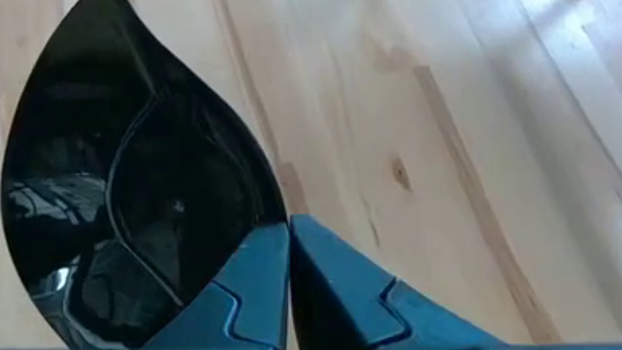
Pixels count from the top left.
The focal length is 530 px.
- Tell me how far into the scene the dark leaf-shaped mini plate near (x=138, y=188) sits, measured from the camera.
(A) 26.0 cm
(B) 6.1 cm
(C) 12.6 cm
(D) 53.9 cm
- (C)
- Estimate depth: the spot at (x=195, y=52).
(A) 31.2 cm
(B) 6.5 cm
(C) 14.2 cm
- (A)
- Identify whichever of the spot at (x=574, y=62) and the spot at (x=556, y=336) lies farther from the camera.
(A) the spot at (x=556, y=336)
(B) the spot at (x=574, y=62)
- (B)
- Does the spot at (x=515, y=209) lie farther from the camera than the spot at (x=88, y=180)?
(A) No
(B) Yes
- (B)
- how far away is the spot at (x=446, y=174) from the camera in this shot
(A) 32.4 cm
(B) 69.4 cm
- (A)
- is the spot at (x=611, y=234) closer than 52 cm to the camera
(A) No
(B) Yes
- (B)
